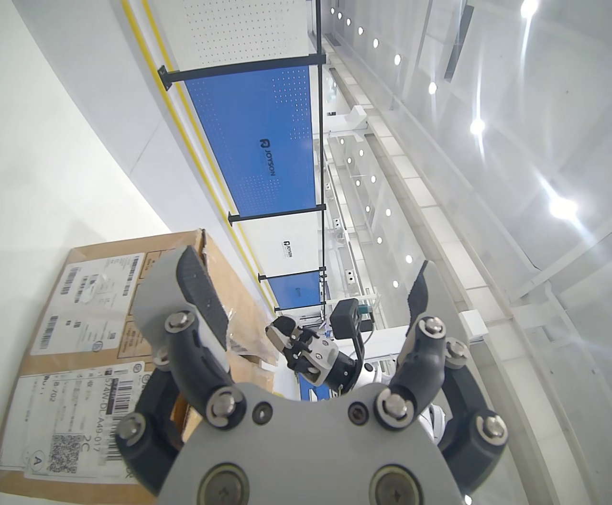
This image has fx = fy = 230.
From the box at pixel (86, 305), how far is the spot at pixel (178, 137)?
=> Around 1.97 m
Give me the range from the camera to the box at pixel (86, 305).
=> Around 0.21 m
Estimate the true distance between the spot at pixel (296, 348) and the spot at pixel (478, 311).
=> Around 5.80 m
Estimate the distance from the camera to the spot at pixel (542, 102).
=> Around 3.06 m
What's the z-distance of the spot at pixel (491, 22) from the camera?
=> Around 3.39 m
